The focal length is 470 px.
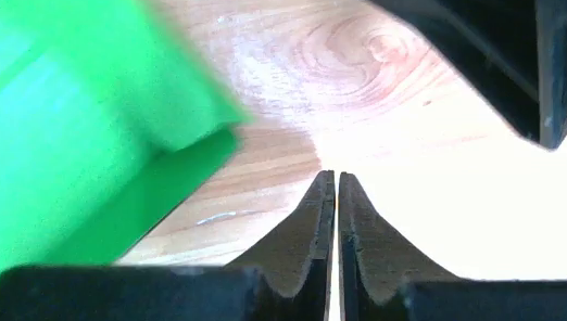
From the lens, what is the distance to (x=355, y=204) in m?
0.115

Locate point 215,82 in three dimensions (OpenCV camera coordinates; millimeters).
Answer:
(-20, -24, 145)

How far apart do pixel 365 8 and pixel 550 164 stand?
11.3cm

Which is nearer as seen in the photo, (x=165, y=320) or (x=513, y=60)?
(x=165, y=320)

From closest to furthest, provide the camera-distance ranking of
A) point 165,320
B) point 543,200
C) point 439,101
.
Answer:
point 165,320 < point 439,101 < point 543,200

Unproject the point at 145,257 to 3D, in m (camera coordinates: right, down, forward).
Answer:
(-0.043, 0.030, 0.157)

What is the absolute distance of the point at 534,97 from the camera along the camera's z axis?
97mm

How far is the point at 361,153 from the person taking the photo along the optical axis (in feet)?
0.546

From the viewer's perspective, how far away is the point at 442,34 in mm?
123

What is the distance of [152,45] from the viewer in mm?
137

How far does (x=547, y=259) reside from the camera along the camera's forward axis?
212mm

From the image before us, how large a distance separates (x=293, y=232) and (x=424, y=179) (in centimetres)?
9.6

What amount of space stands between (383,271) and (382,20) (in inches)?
4.03

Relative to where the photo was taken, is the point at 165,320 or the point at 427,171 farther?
the point at 427,171

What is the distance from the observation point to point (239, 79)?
14.7 cm

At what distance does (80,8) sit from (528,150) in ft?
0.564

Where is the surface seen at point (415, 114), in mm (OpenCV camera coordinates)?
(49, -17, 167)

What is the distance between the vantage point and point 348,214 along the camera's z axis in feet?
0.354

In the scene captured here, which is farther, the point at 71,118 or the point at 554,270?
the point at 554,270

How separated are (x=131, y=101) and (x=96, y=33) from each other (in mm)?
21

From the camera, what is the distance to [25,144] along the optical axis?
13.7 centimetres

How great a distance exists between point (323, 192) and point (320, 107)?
0.041m

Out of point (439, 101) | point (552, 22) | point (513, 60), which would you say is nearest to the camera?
point (552, 22)
